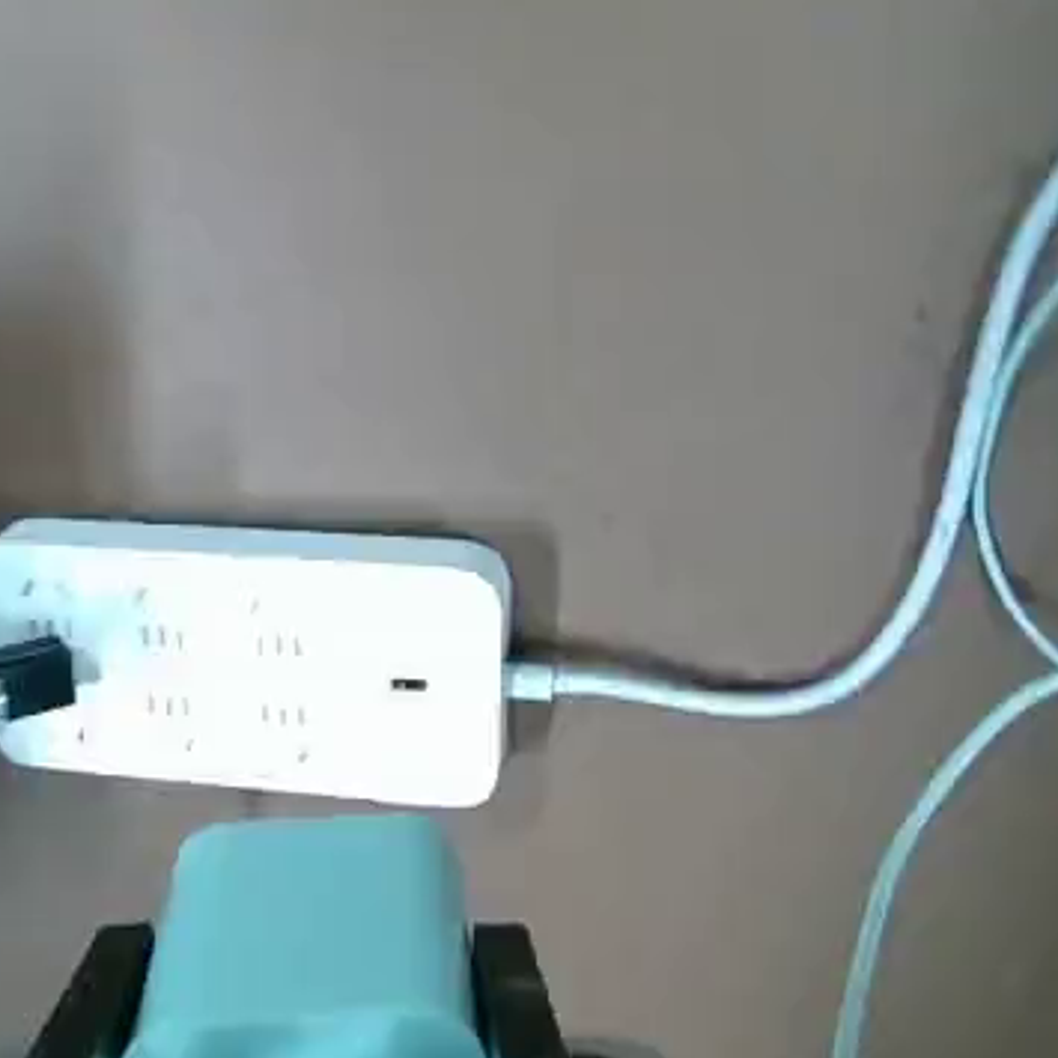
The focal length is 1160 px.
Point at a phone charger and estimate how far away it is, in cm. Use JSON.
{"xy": [296, 1008], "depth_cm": 12.6}
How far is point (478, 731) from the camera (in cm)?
38.0
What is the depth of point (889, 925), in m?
0.413
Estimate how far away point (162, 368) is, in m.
0.384
